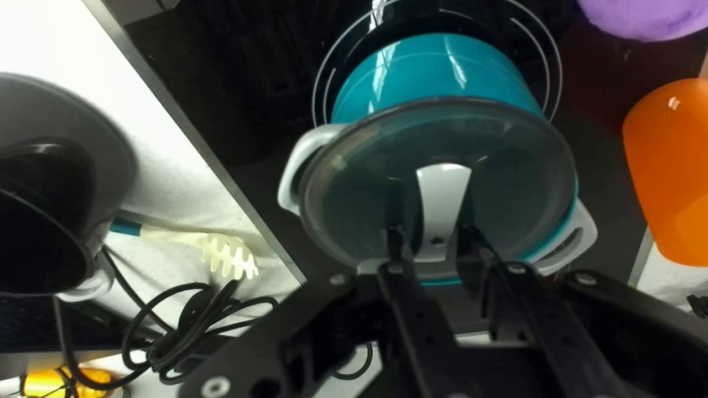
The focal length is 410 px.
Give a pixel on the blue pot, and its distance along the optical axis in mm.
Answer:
(436, 71), 161 mm

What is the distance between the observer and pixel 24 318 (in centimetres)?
41.7

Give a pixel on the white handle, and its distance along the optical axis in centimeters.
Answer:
(442, 190), 14.4 centimeters

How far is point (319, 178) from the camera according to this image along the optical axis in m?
0.15

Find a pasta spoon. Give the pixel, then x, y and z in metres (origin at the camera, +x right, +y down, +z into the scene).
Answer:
[226, 254], at (-0.105, 0.044, 0.329)

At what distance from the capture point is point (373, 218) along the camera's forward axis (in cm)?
16.0

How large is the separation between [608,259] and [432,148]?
1.004 ft

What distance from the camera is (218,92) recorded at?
0.773ft

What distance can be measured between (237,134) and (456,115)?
17.0cm

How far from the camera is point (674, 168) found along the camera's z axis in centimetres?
20.0

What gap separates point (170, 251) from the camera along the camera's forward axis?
361mm

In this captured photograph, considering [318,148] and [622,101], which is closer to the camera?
[318,148]

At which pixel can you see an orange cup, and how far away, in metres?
(672, 166), 0.201 metres

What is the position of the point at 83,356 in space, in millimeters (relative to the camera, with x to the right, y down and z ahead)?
(-301, 174, 450)

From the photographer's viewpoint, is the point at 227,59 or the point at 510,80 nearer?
the point at 510,80

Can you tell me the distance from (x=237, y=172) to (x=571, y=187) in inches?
8.23

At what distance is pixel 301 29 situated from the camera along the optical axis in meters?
0.21

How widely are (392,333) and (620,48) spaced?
203 mm

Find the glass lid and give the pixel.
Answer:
[509,166]

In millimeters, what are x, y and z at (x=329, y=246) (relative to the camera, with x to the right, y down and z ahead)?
(-11, 20, 174)

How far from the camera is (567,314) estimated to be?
96mm

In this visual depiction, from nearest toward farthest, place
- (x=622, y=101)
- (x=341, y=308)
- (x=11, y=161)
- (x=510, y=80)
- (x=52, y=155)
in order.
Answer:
1. (x=341, y=308)
2. (x=510, y=80)
3. (x=11, y=161)
4. (x=52, y=155)
5. (x=622, y=101)
